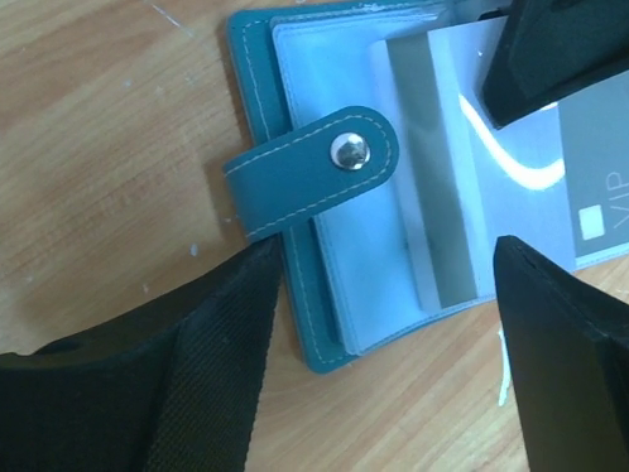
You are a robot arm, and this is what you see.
### gap between jaw tips and the grey card located at (613,157)? Give it in inches. Round it.
Approx. 4 inches.

### Is the card holder located at (253,106) on the left or right of the gripper as seen in the photo?
Left.

### What's the forward offset of the card holder located at (253,106) from the fingertips along the tool axis? Give it in inches. Round it.
Approx. 1 inch.

